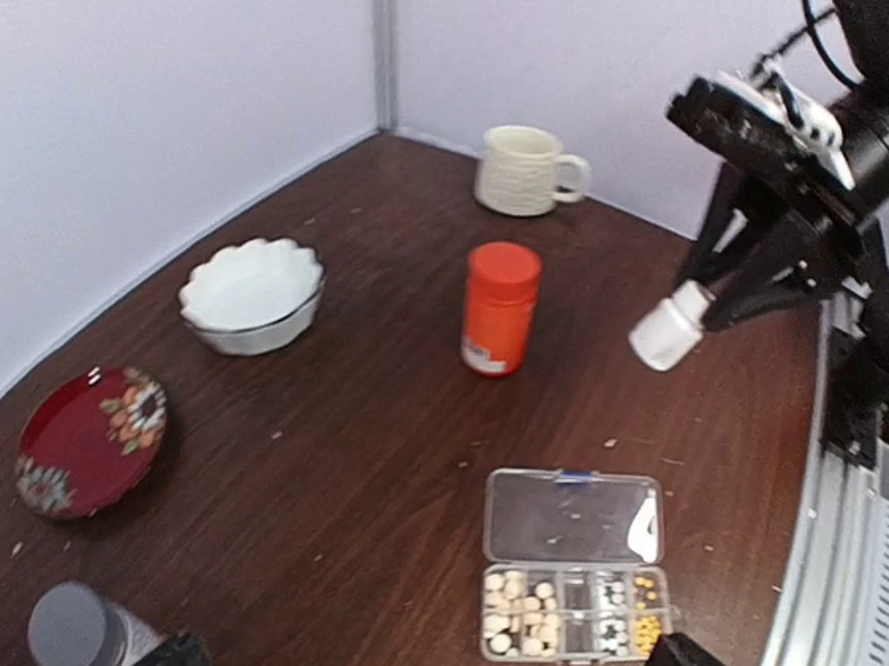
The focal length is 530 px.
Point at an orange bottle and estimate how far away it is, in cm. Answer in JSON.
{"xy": [503, 269], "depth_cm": 38.7}
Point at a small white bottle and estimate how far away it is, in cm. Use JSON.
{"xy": [86, 639], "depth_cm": 21.1}
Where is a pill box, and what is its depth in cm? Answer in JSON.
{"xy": [575, 592], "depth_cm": 33.6}
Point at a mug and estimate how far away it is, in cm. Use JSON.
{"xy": [518, 170], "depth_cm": 57.6}
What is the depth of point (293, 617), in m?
0.329
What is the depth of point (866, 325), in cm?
38.5
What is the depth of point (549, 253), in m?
0.580
